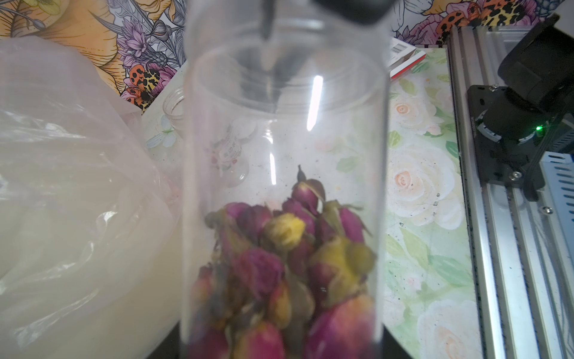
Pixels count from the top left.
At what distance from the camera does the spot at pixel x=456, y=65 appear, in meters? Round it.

0.43 meters

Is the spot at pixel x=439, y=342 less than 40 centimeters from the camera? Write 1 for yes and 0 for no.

1

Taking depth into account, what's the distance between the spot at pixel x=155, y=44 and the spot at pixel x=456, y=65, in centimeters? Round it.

76 centimeters

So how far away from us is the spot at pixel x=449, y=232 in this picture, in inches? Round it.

11 inches

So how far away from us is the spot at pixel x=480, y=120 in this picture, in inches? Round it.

13 inches

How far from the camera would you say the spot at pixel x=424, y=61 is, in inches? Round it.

18 inches

